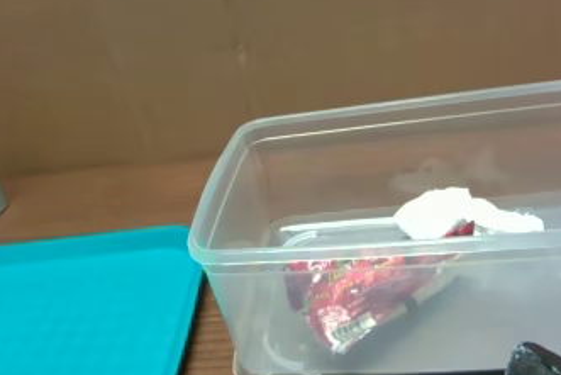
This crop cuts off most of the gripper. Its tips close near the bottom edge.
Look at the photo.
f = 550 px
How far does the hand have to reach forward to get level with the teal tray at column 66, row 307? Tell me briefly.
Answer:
286 millimetres or so.
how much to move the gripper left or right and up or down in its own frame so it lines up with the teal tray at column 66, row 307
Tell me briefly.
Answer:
It's 141 millimetres left and 216 millimetres down.
